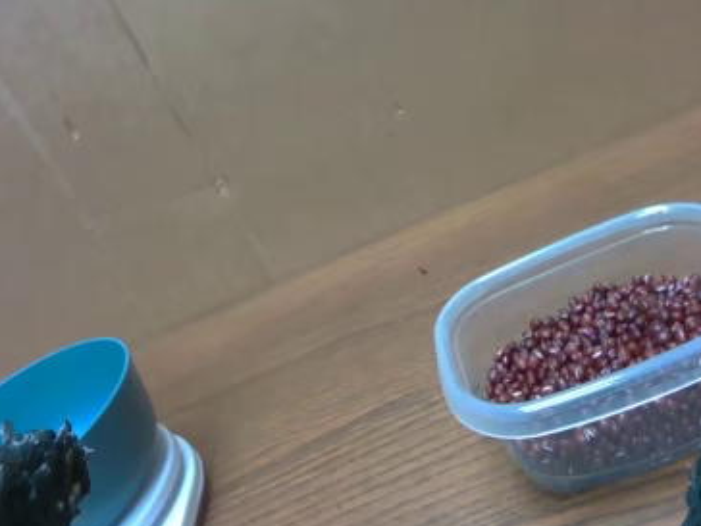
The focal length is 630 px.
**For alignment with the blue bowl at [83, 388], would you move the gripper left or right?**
left

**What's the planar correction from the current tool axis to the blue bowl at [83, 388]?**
left: 21.7 cm, down: 20.5 cm

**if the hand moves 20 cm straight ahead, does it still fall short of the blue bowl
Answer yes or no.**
yes

